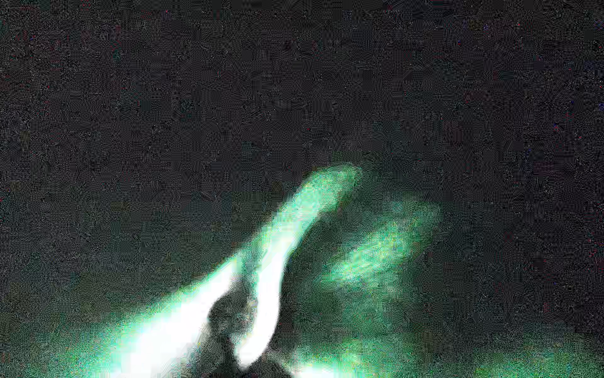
what depth is the point at (257, 364) at
(in cm) -> 7.3 cm
